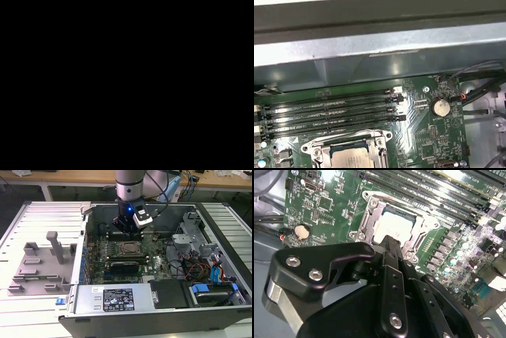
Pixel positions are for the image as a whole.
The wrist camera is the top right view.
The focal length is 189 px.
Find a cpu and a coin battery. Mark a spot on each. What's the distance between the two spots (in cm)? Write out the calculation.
Cpu: at (349, 165), depth ~ 20.6 cm
Coin battery: at (439, 107), depth ~ 22.0 cm
Offset across the image ~ 12.3 cm
Depth offset = 22.0 - 20.6 = 1.4 cm
Total distance = sqrt(offset across the image**2 + depth offset**2) = sqrt(12.3**2 + 1.4**2) = 12.4 cm
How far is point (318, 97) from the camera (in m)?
0.210
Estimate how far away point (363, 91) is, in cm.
21.5
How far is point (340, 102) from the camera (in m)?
0.212
